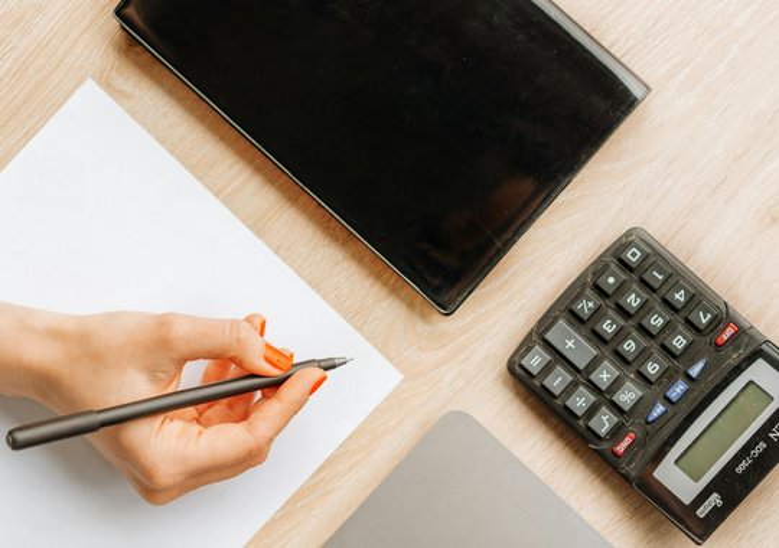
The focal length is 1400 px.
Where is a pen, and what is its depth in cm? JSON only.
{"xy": [150, 407], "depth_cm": 61.3}
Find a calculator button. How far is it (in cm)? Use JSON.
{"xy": [570, 345], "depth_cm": 65.5}
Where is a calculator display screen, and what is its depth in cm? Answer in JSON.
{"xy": [723, 430], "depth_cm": 65.1}
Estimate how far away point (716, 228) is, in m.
0.672
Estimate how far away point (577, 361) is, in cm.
65.3
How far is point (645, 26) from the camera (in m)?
0.672
